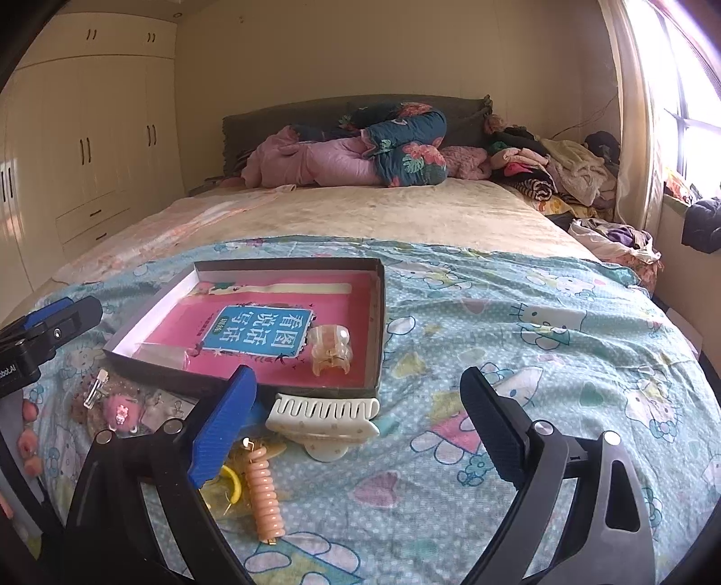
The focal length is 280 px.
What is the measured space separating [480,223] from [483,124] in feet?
4.903

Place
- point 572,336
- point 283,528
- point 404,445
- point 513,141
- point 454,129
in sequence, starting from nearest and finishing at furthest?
1. point 283,528
2. point 404,445
3. point 572,336
4. point 513,141
5. point 454,129

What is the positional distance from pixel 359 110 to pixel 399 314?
155.0 centimetres

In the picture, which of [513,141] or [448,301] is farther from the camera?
[513,141]

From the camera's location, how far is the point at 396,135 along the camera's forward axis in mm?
1120

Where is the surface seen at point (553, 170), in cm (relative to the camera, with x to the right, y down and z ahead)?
(114.3, -73.2, 119.3)

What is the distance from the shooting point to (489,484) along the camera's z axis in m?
0.135

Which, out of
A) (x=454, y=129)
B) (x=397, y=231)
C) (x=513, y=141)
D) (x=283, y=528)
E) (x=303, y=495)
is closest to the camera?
(x=283, y=528)

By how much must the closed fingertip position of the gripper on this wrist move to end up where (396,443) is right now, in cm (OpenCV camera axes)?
(2.6, 6.7, 4.3)

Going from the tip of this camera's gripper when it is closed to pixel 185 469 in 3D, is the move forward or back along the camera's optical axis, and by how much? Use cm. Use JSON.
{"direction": "back", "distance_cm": 7.8}

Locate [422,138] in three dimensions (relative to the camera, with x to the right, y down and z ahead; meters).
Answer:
(0.312, -0.756, 1.151)

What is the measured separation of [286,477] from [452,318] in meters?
0.233

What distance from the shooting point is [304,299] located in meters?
0.352

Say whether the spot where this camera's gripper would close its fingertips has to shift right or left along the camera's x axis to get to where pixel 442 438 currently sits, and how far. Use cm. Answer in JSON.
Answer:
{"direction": "right", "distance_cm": 5.9}

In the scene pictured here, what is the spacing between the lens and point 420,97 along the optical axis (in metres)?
1.659

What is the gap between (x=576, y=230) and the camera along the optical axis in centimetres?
102.5

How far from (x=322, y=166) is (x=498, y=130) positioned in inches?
50.51

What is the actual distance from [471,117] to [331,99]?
1061mm

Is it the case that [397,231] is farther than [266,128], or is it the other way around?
[266,128]

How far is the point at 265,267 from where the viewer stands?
388mm

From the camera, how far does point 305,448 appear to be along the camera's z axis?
0.568 feet

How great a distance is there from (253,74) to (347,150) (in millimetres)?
1639

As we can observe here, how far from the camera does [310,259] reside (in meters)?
0.380

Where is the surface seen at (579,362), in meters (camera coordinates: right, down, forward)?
(0.228, 0.069, 0.211)

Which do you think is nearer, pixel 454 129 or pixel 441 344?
pixel 441 344

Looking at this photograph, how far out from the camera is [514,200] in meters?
0.906

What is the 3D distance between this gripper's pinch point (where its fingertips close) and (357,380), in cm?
11.1
